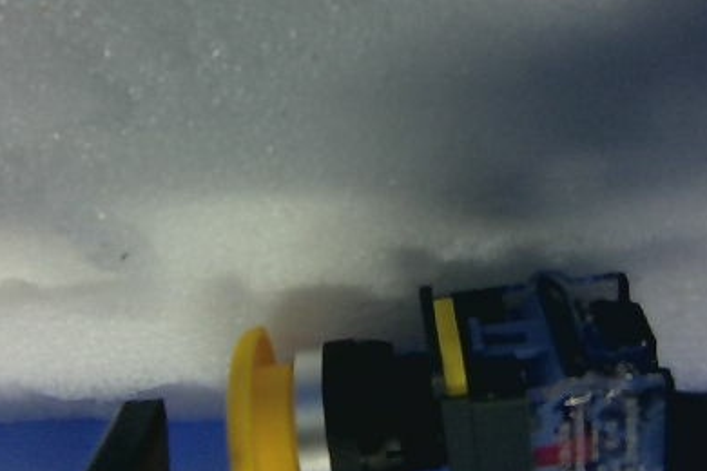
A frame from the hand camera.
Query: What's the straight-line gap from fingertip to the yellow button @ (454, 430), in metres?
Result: 0.014 metres.
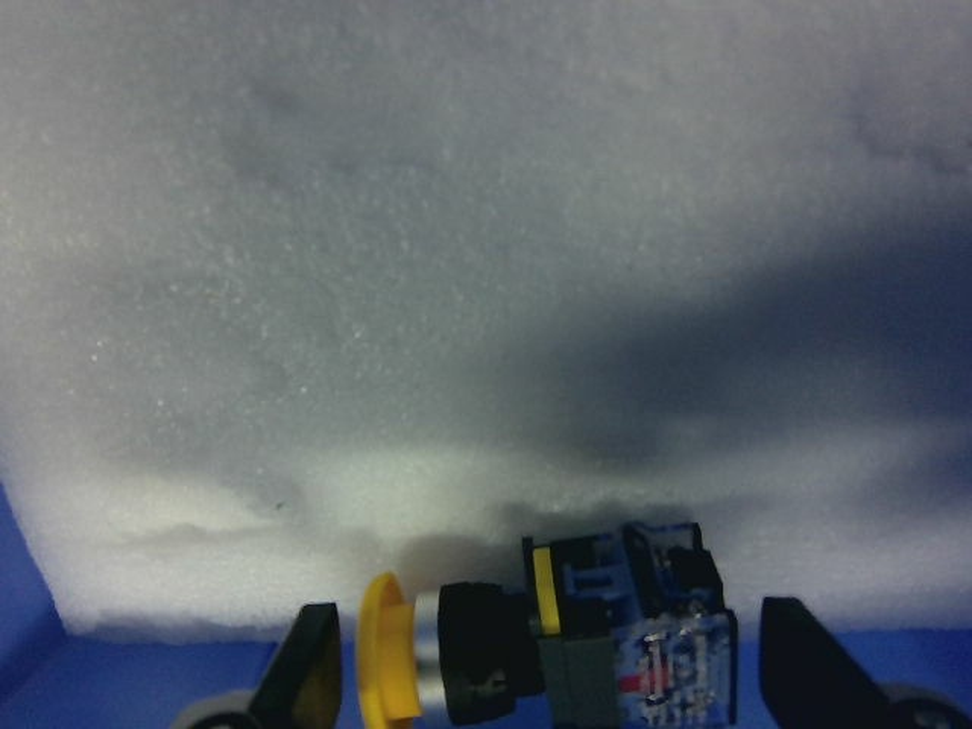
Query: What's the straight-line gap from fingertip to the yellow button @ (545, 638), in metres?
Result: 0.019 metres.
